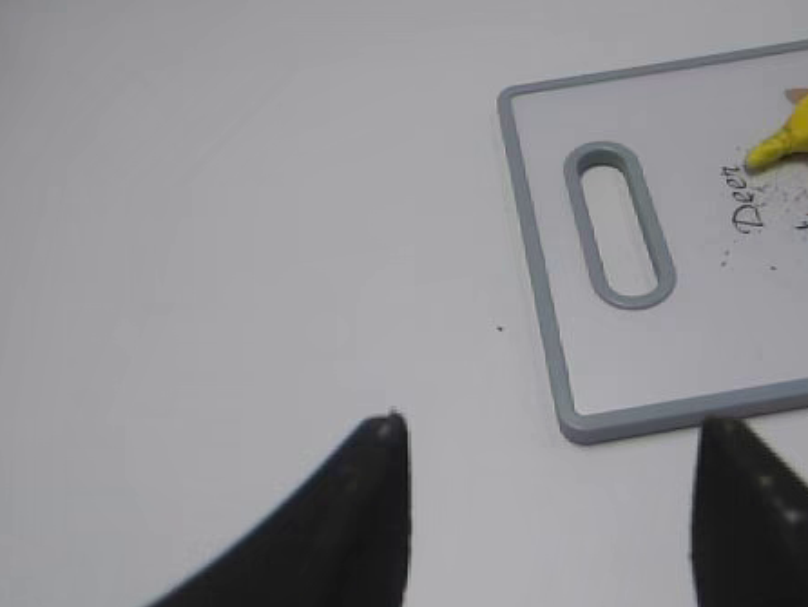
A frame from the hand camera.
the board @ x=712, y=403 horizontal side vs hand: right
fingertip-to-slot handle @ x=620, y=223 distance: 336 millimetres
gripper approach distance the board @ x=712, y=403: 230 millimetres
